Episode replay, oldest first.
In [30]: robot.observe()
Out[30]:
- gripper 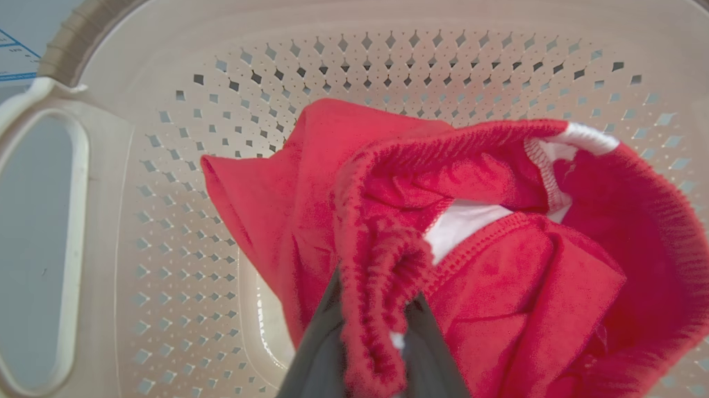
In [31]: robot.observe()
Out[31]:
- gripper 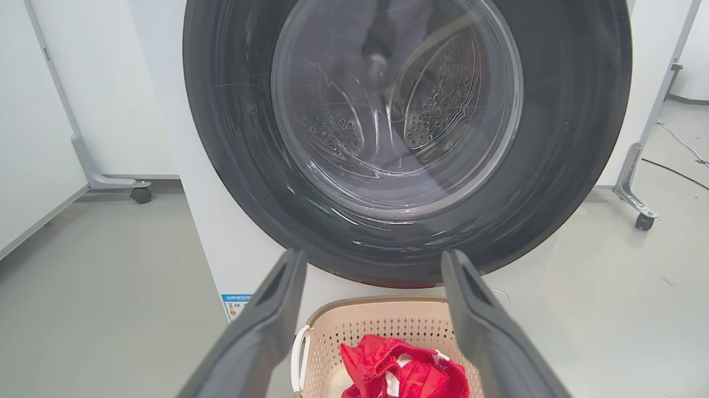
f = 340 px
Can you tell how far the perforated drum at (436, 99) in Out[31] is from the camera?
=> 45.6 cm
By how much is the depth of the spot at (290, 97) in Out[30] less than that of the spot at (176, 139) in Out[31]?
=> 26.2 cm
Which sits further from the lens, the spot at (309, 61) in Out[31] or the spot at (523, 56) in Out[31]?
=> the spot at (309, 61) in Out[31]
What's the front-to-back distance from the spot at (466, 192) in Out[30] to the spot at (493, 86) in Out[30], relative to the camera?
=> 8.7 cm
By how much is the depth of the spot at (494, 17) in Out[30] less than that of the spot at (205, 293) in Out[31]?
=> 61.5 cm
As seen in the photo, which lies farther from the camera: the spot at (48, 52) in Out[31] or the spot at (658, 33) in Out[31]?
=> the spot at (48, 52) in Out[31]
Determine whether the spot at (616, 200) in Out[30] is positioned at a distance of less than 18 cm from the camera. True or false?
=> true
